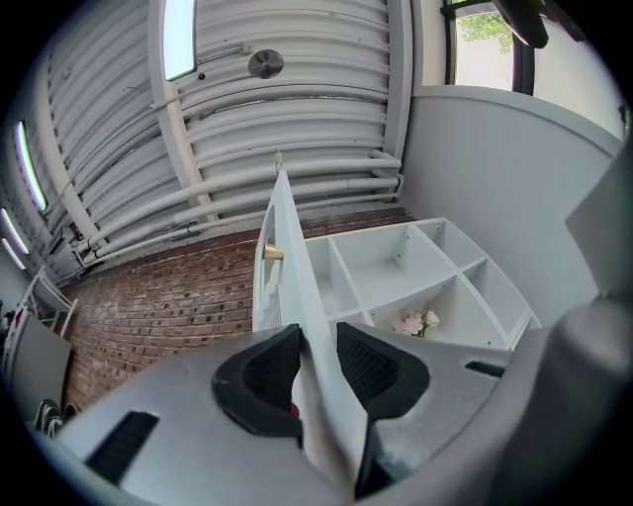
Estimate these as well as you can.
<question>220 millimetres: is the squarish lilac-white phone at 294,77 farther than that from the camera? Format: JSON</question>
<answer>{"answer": null}</answer>
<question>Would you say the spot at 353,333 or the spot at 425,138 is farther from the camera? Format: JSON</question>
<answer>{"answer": "spot at 425,138"}</answer>
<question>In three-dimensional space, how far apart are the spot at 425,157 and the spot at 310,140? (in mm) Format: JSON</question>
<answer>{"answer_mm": 1012}</answer>
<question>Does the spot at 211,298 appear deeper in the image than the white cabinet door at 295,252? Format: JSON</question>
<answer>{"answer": true}</answer>
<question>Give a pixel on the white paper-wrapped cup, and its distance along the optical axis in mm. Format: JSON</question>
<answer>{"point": null, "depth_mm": null}</answer>
